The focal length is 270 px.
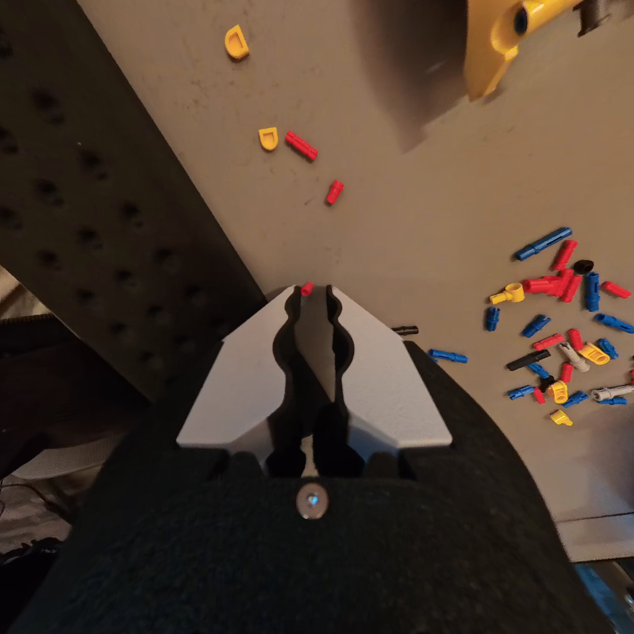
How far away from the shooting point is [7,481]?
1.528 m

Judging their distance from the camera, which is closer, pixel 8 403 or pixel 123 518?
pixel 123 518

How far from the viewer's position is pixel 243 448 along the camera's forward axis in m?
0.064

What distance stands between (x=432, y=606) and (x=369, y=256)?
0.132 metres

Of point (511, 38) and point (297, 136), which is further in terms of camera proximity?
point (297, 136)

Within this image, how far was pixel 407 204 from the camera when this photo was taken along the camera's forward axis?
5.21 inches

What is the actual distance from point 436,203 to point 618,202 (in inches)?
3.36

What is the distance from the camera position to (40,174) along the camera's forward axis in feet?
0.364

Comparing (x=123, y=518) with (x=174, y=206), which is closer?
(x=123, y=518)

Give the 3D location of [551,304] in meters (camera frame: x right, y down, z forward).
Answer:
(0.137, -0.007, 0.155)

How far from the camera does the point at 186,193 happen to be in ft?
0.415

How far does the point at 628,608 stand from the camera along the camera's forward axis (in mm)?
388

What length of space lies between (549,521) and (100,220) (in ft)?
0.584

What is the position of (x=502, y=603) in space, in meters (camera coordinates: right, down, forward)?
(0.027, 0.041, 0.038)

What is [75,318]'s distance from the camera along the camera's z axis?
14.2cm

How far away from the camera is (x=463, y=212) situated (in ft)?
0.436

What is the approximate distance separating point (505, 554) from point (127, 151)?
0.168 metres

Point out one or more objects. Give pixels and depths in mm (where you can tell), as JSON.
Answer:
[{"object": "short red pin", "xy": [306, 289]}, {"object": "grey table", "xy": [394, 212], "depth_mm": 134}, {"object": "black perforated mat", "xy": [86, 205], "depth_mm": 117}]
